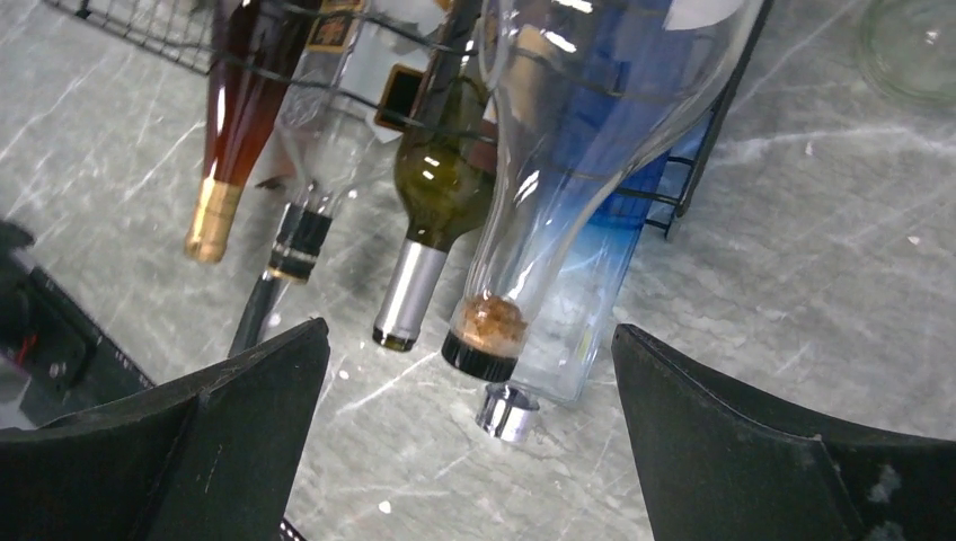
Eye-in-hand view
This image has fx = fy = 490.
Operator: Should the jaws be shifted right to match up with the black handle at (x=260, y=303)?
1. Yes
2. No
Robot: 2
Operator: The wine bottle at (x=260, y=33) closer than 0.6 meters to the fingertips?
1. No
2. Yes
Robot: 2
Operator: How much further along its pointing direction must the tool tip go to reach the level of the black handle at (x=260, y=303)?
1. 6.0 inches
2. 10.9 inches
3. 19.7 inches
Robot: 1
